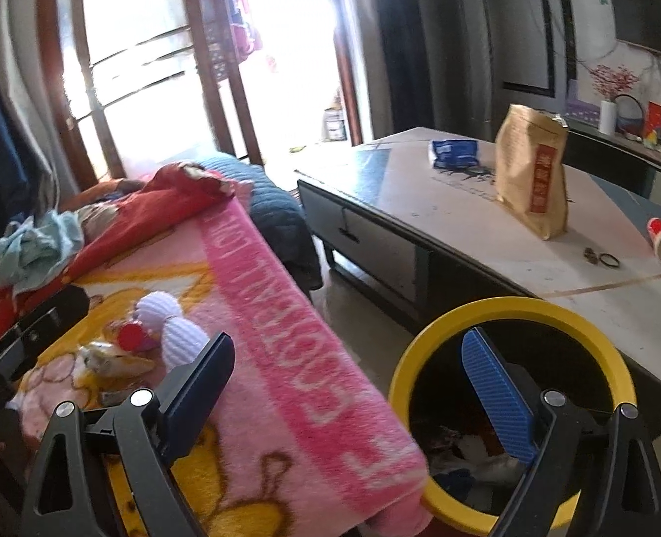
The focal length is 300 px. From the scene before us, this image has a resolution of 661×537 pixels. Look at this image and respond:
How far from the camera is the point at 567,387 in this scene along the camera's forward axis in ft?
0.904

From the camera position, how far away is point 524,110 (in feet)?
1.507

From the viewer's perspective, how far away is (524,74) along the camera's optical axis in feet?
4.915

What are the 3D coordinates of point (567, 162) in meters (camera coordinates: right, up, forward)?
(1.321, 0.582, 1.243)

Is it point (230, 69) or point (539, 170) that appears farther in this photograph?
point (230, 69)

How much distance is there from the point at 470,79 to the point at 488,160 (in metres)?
1.234

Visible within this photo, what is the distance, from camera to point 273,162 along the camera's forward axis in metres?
2.666

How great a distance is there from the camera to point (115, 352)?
24.0cm

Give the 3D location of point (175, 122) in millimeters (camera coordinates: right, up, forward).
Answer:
(-870, 799, 1393)

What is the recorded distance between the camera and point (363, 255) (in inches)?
36.72

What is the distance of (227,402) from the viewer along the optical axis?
0.773 feet

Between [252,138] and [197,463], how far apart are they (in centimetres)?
175.5

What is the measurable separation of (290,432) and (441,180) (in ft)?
2.561

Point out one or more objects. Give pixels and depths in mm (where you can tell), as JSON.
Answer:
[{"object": "white foam net", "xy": [172, 332]}, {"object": "low table", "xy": [616, 298]}, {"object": "blanket", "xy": [271, 313], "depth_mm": 317}, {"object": "blue packet", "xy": [453, 152], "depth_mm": 848}, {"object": "brown paper bag", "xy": [532, 179], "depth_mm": 481}, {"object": "yellow-rimmed black bin", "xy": [513, 313], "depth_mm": 316}]

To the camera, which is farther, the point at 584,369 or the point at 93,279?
the point at 93,279

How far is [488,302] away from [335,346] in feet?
0.651

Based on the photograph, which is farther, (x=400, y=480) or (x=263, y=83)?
(x=263, y=83)

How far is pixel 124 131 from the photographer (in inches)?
48.90
